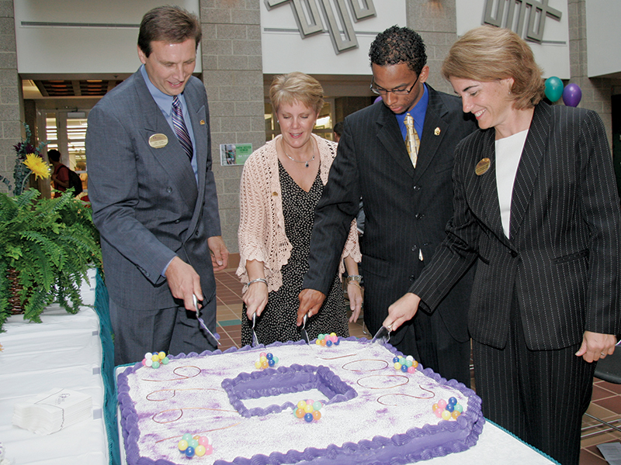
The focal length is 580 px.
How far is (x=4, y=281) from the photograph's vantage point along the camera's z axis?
200 cm

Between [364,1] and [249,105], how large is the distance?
2260mm

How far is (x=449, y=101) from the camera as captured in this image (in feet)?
6.73

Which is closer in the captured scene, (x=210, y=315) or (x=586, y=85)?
(x=210, y=315)

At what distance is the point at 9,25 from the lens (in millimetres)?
7405

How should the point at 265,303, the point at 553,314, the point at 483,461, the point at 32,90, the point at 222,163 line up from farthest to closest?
the point at 32,90 → the point at 222,163 → the point at 265,303 → the point at 553,314 → the point at 483,461

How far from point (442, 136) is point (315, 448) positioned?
122cm

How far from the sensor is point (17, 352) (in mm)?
1792

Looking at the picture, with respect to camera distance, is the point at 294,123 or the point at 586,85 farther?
the point at 586,85

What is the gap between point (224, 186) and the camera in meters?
8.21

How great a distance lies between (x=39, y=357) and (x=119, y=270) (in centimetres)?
38

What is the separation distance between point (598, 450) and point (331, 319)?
5.05 ft

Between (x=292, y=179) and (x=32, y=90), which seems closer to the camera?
(x=292, y=179)

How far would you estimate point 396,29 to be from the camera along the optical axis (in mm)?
1881

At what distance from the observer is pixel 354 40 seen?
8.29m

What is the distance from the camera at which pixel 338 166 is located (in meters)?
2.14

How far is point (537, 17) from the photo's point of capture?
30.8 feet

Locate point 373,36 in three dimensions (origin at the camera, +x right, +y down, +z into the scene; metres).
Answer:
(0.93, -2.89, 8.47)

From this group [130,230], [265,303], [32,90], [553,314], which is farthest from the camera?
[32,90]

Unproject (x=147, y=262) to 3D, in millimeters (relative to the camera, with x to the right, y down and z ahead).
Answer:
(-512, 94, 1843)

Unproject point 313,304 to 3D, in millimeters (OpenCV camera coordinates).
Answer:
(13, 261, 2080)

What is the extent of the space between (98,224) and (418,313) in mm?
1107

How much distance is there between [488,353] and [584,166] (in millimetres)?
614
